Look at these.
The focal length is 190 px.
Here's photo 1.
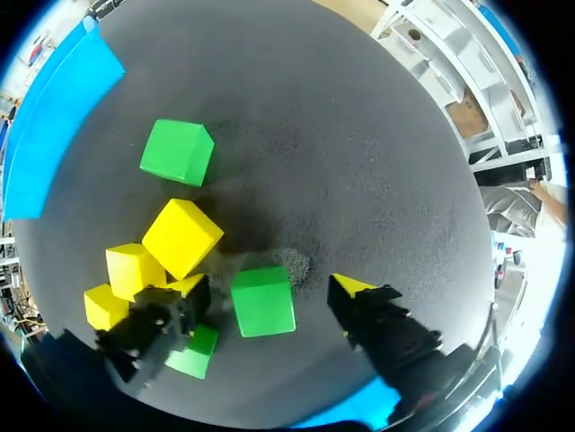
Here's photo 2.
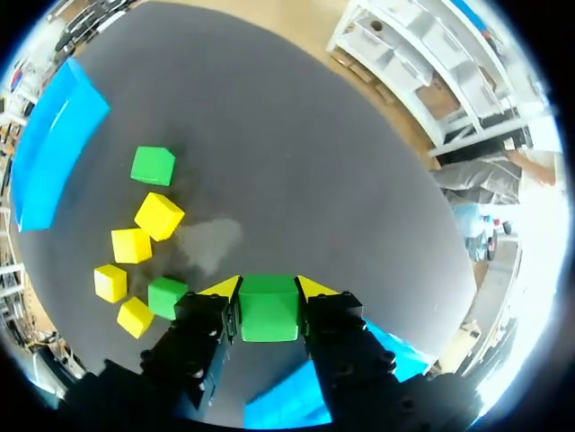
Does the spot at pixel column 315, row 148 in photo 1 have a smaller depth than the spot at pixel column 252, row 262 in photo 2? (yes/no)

Yes.

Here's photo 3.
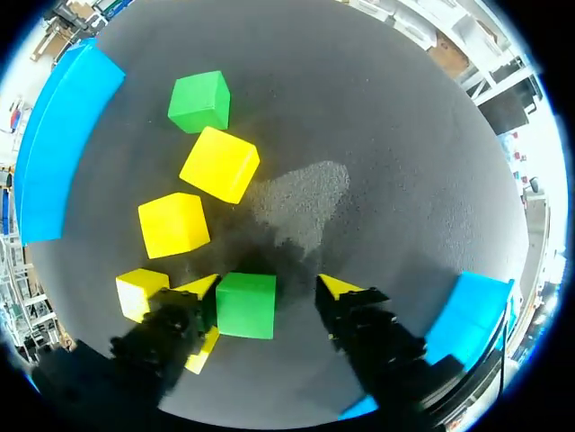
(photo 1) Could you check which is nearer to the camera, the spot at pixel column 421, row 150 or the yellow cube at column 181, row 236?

The yellow cube at column 181, row 236.

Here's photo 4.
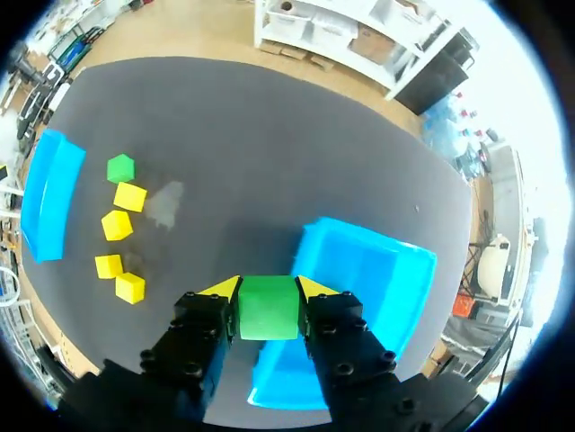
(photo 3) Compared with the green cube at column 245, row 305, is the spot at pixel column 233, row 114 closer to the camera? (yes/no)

No.

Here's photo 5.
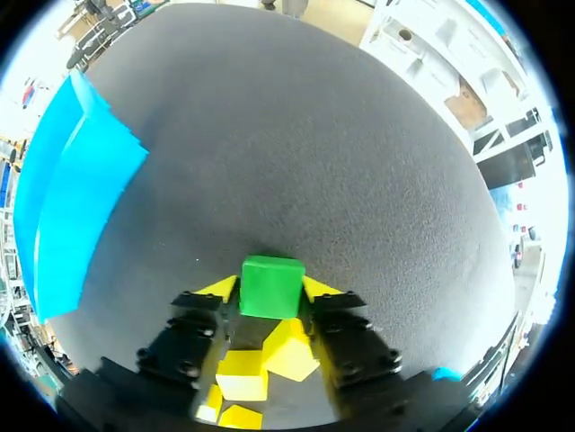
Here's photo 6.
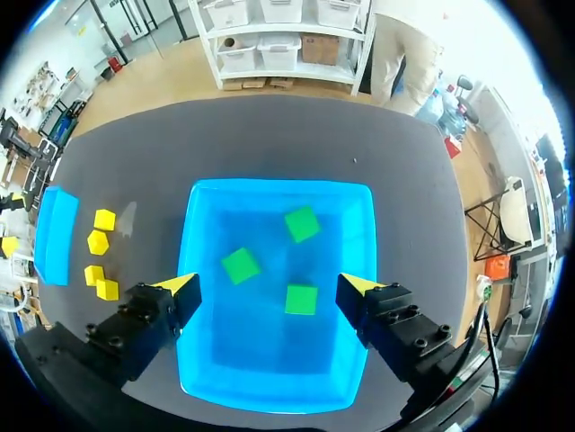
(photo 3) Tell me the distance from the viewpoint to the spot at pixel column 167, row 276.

4.4 in.

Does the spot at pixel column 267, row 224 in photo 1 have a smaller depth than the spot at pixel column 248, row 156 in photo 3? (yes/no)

No.

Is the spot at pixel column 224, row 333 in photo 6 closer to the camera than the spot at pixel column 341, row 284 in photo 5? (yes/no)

No.

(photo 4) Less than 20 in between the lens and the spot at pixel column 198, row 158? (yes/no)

Yes.

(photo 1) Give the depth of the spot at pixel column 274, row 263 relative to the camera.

4.2 in.

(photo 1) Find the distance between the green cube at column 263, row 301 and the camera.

3.1 in.

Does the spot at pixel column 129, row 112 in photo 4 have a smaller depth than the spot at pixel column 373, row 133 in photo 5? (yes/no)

No.

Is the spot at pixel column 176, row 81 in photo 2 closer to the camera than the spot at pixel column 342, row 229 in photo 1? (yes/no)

No.

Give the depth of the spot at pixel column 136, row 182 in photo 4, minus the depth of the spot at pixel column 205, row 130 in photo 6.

-2.8 in.

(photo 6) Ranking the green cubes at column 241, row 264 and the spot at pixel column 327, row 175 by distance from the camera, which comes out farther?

The spot at pixel column 327, row 175.

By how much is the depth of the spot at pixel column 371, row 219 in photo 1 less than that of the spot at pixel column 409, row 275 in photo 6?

3.4 in.

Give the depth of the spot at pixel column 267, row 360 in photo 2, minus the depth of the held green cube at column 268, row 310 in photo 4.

2.9 in.

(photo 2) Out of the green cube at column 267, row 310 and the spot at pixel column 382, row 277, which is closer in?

The green cube at column 267, row 310.

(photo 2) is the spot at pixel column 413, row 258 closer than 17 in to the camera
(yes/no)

Yes.

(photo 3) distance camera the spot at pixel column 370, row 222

4.2 in.

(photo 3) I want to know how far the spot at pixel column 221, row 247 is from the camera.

4.3 in.

